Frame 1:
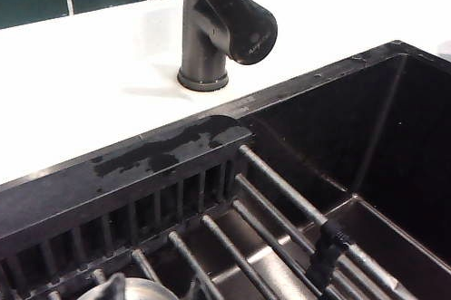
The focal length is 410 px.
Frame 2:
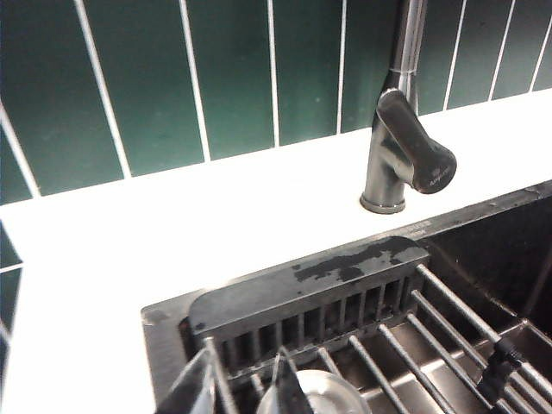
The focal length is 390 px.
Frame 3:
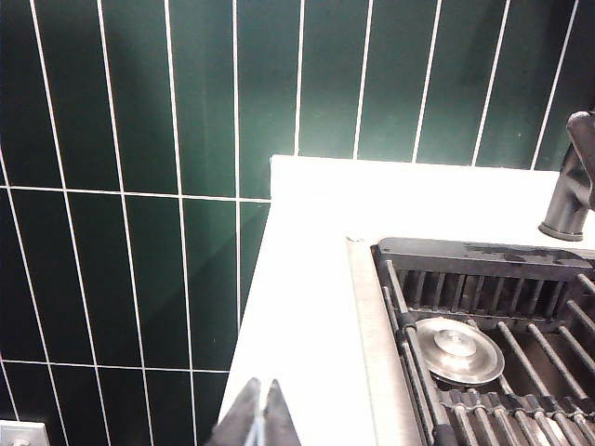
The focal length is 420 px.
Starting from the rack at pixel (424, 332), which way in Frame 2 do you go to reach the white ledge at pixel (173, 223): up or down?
Up
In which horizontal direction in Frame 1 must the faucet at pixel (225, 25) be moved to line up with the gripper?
Left
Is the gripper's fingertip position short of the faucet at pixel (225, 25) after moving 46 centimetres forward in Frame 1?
No
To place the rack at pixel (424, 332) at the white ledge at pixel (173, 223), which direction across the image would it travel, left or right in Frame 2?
Left
